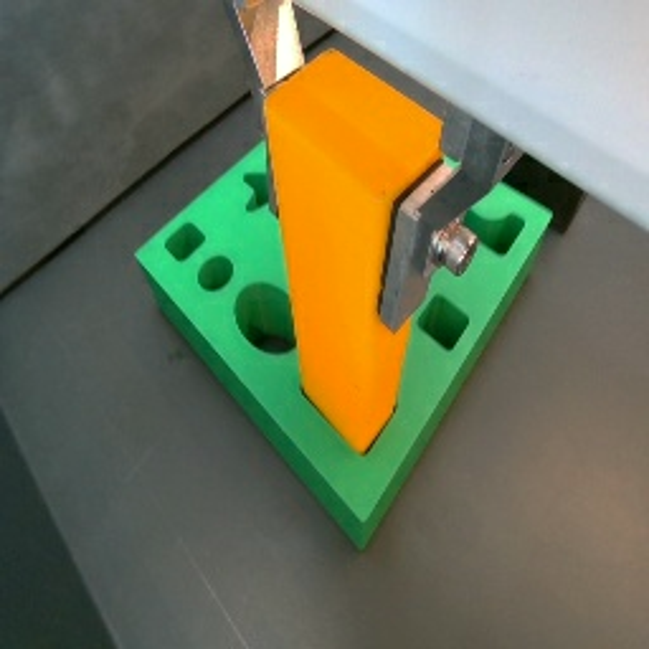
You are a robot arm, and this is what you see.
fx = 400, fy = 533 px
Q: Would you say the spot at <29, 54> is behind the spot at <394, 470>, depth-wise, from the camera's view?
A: yes
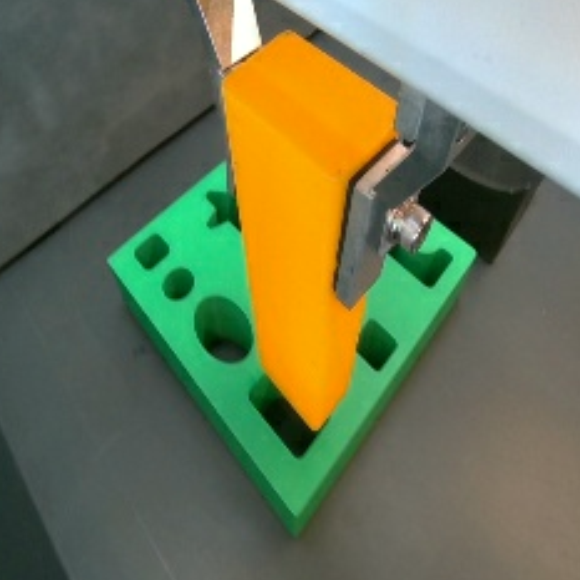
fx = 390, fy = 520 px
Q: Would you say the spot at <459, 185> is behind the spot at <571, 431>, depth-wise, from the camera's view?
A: yes
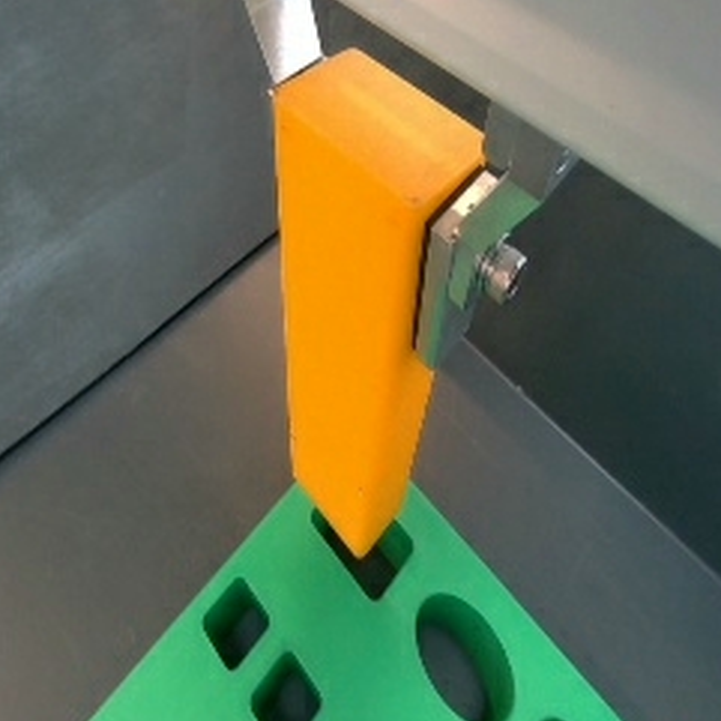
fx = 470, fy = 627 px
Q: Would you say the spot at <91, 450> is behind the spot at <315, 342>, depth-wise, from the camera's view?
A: yes
